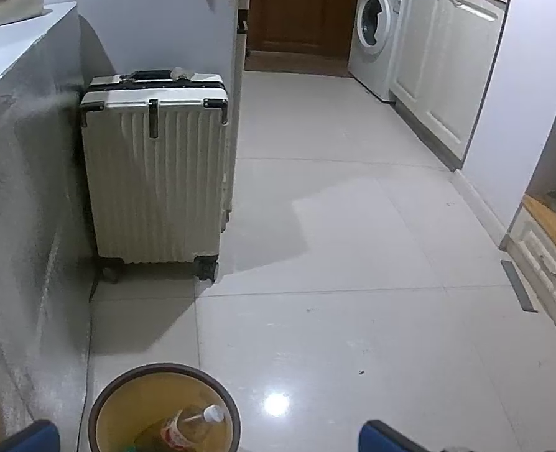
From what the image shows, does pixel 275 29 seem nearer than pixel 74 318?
No

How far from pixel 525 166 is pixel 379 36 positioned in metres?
1.45

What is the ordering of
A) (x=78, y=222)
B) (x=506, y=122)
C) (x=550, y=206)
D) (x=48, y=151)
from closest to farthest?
(x=48, y=151), (x=78, y=222), (x=550, y=206), (x=506, y=122)

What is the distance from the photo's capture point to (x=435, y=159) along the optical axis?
87.17 inches

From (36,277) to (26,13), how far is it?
600 millimetres

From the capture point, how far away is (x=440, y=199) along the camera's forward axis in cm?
190.1

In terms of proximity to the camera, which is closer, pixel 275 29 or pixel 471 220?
pixel 471 220

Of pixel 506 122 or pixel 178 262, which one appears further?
pixel 506 122

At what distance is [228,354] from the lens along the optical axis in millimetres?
1116

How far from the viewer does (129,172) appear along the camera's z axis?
1.08 m

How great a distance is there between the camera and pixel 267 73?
9.666 ft

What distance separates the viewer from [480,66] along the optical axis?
178.1 cm

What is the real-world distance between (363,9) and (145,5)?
2.10 metres

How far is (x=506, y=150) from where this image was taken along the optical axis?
164.2 cm

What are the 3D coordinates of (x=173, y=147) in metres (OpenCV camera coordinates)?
(-0.239, -0.190, 1.065)

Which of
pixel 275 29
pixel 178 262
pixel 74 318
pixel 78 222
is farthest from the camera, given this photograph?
pixel 275 29

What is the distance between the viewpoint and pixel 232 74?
1.21 m

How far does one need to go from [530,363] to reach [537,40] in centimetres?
111.0

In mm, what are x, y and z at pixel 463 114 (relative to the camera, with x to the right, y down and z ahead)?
(840, -529, 1949)

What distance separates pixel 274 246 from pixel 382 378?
0.56 metres

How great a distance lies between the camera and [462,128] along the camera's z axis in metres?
1.96

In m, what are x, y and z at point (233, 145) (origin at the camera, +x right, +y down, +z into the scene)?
(-0.122, -0.232, 1.316)

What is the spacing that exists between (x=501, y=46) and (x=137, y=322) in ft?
5.52
